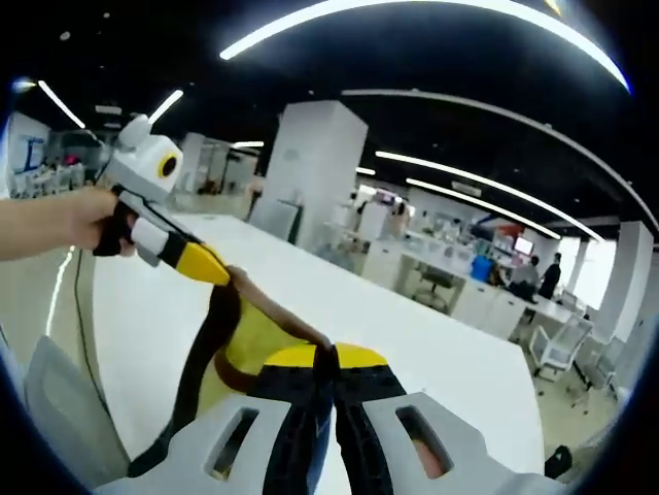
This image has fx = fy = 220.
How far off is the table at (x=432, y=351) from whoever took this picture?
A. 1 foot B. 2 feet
B. 2 feet
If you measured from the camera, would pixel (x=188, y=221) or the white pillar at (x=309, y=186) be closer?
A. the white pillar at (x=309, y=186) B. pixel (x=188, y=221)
B. pixel (x=188, y=221)
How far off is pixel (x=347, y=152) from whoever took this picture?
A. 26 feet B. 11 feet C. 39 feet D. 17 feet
B. 11 feet
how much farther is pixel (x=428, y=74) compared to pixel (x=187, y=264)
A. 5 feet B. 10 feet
A. 5 feet
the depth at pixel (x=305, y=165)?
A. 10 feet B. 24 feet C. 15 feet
A. 10 feet
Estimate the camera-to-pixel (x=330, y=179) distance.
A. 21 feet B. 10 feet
B. 10 feet
